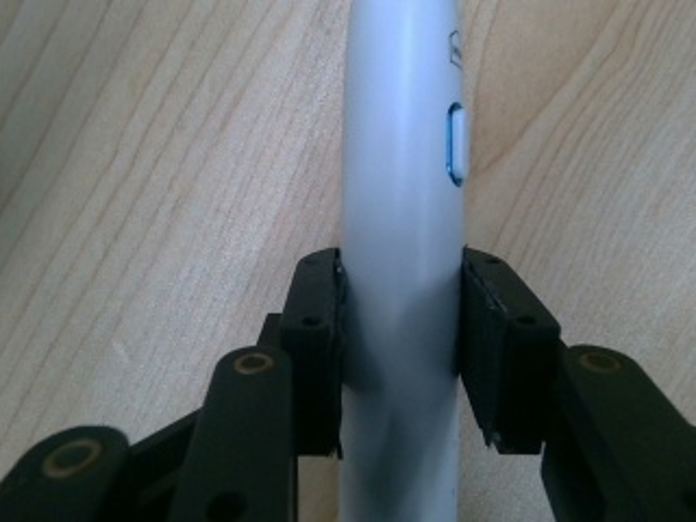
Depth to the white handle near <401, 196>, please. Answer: 84 millimetres
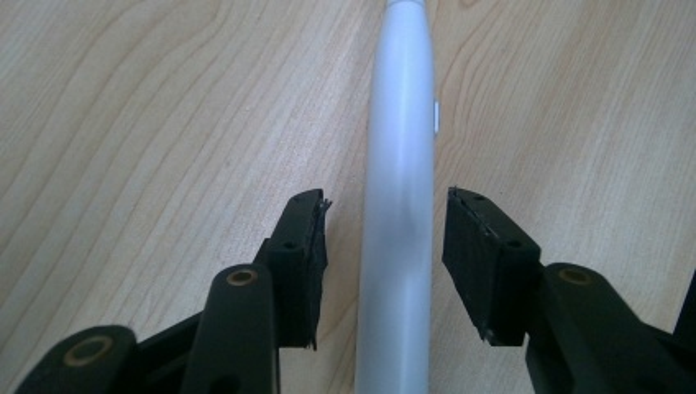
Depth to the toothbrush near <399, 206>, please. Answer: 93 millimetres
